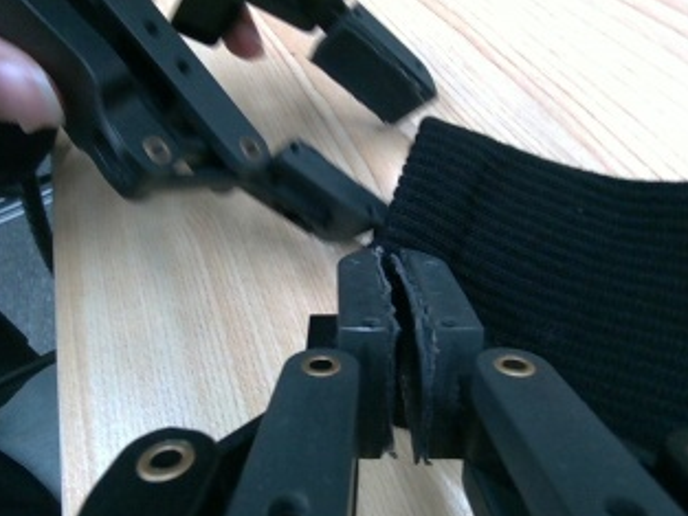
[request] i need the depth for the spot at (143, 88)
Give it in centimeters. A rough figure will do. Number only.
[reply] 11
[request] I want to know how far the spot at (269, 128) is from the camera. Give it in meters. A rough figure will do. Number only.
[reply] 0.19
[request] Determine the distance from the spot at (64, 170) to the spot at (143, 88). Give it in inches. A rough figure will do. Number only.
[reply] 5
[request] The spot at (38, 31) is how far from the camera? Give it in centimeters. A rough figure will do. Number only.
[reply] 9
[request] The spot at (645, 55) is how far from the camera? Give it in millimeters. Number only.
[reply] 177
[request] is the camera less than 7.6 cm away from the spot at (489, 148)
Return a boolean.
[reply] false
